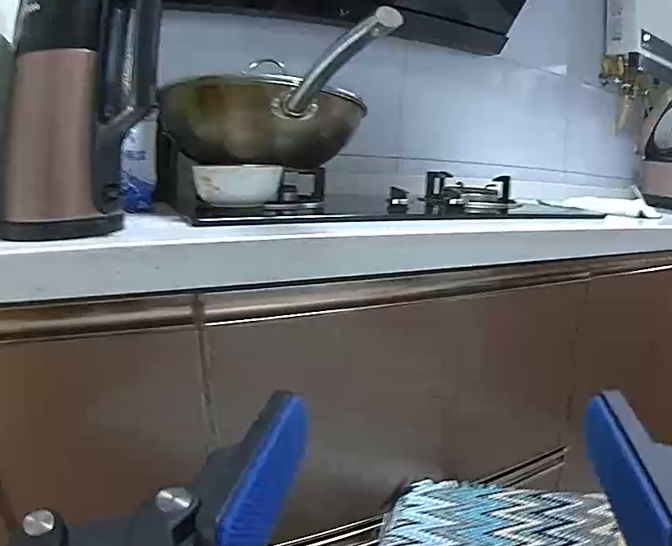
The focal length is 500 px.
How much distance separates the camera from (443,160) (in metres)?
1.215

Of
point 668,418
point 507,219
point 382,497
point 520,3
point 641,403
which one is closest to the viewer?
point 382,497

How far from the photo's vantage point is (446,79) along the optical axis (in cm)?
117.3

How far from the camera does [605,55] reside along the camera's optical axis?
135.8 centimetres

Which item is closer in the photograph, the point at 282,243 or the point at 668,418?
the point at 282,243

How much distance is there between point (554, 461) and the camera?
0.758 m

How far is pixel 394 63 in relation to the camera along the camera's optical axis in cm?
111.0

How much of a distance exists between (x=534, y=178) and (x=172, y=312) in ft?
3.904

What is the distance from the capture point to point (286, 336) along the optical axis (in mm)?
511

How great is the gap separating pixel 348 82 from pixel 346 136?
1.346ft

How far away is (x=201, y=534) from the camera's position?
8.5cm

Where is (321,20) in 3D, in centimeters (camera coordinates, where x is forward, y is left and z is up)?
(97.8, 5.3, 53.1)

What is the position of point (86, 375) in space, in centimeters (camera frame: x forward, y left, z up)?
(43.0, 24.1, -9.4)

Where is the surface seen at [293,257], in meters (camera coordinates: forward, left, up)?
(0.492, 0.042, 0.015)

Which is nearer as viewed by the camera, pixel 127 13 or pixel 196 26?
pixel 127 13

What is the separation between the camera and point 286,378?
521 millimetres

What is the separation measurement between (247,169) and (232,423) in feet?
0.915

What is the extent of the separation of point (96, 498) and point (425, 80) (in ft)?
3.594

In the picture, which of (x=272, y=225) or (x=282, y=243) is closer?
(x=282, y=243)

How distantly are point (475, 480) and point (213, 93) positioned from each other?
2.134ft

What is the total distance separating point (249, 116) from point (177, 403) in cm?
35.7

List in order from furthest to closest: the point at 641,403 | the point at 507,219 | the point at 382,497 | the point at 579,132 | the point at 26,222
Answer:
the point at 579,132
the point at 641,403
the point at 507,219
the point at 382,497
the point at 26,222

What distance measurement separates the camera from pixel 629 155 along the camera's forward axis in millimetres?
1511
